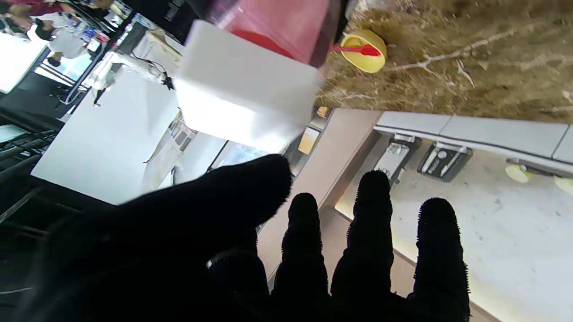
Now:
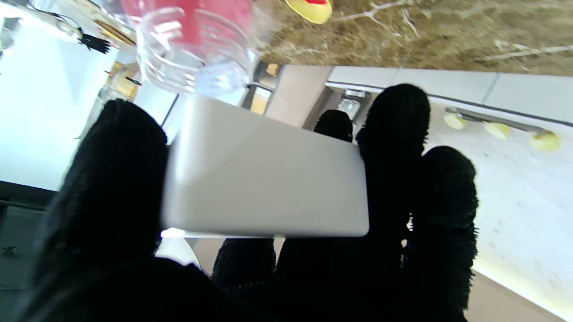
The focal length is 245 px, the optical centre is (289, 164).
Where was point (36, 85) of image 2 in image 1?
[121, 116]
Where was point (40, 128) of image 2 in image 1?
[118, 151]
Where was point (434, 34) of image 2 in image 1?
[491, 84]
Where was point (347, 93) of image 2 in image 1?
[396, 137]
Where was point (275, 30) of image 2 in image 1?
[329, 78]
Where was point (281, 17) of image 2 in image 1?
[336, 66]
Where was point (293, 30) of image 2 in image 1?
[346, 77]
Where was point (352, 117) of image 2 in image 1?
[398, 163]
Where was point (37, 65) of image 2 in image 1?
[126, 100]
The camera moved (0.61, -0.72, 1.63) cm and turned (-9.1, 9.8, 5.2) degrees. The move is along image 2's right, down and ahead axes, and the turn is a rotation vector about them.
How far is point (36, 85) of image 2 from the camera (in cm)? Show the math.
In image 1: (121, 116)
Lens distortion: too large to triangulate
Estimated depth ~ 240.6 cm
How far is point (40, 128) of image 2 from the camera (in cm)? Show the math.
In image 1: (118, 151)
Lens distortion: small
Corrected for the turn = (118, 151) rotated by (9.1, -9.8, -5.2) degrees = (40, 127)
Shift in y = 127 - 128 = -1 px, too small to triangulate
Estimated depth ~ 266.0 cm
